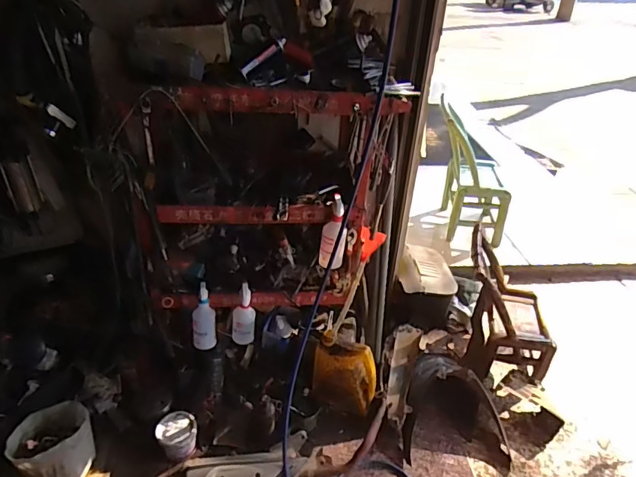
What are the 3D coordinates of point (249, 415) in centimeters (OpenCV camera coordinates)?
(-22.9, 58.7, 155.8)

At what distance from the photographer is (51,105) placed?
1.14 m

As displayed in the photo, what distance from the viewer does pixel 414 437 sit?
4.960ft

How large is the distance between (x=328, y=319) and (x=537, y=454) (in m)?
0.80

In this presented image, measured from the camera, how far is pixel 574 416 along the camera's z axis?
1.57 metres

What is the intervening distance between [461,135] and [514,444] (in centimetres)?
132.3

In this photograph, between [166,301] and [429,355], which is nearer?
[166,301]

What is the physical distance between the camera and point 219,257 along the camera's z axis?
151.2 cm

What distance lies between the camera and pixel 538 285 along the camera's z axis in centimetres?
223.6

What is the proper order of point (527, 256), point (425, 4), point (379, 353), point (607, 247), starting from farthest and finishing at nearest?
point (607, 247) → point (527, 256) → point (379, 353) → point (425, 4)

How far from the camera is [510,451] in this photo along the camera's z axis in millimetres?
1491

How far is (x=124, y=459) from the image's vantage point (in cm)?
144.0

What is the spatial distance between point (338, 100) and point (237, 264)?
0.62 meters

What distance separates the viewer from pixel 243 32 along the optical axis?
1.37 m

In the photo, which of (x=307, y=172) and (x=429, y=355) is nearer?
(x=307, y=172)

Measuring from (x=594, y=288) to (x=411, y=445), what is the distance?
1.32m

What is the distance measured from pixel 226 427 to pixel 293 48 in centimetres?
117.9

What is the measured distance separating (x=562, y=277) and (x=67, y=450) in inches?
83.84

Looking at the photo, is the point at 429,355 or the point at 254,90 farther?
the point at 429,355

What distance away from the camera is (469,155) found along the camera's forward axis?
2.19 metres

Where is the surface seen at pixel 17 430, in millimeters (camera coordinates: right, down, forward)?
(-807, 517, 1266)

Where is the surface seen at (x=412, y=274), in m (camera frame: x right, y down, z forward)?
(0.377, 0.145, 1.872)

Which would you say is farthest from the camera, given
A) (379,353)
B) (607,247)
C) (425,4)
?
(607,247)
